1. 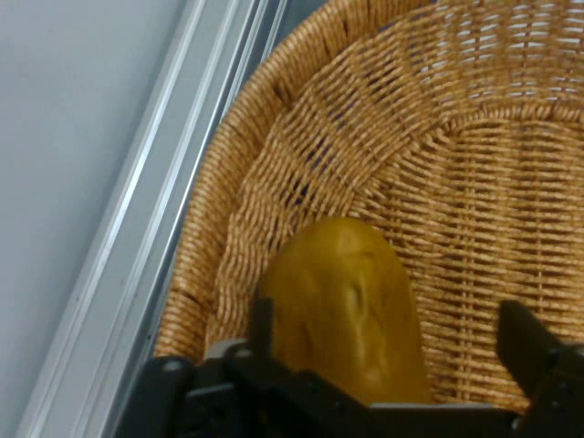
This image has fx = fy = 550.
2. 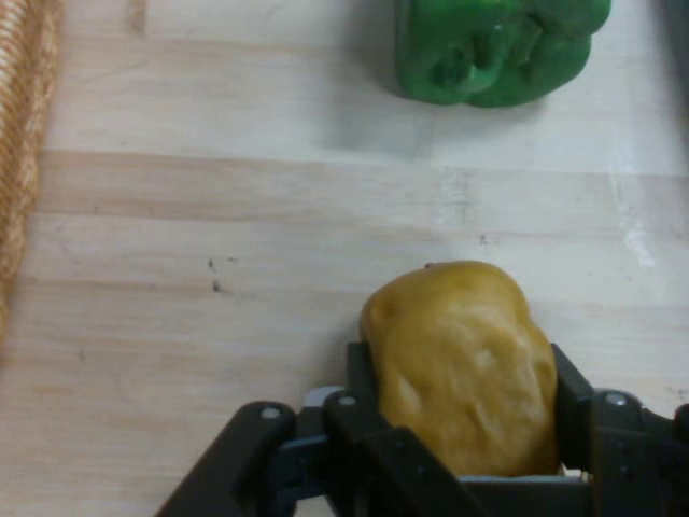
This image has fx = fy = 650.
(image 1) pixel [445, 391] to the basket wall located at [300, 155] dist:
0.123 meters.
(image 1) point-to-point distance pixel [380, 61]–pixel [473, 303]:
0.120 meters.
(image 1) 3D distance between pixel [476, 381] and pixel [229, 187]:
0.134 meters.
